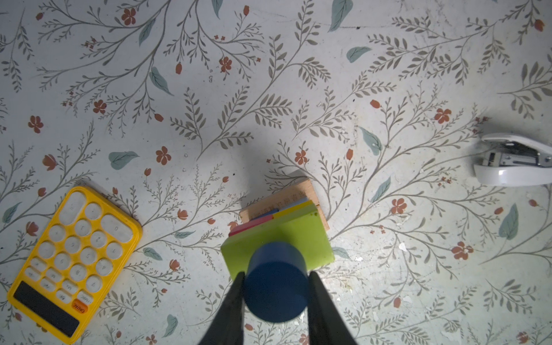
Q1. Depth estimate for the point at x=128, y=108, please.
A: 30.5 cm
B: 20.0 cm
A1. B

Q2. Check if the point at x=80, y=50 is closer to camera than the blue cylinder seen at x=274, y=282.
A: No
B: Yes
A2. A

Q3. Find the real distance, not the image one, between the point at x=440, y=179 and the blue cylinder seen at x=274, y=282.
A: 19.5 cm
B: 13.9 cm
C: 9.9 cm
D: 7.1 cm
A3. A

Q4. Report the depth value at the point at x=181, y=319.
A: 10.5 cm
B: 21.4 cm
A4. B

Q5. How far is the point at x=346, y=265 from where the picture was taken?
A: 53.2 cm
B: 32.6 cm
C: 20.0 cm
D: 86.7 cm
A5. C

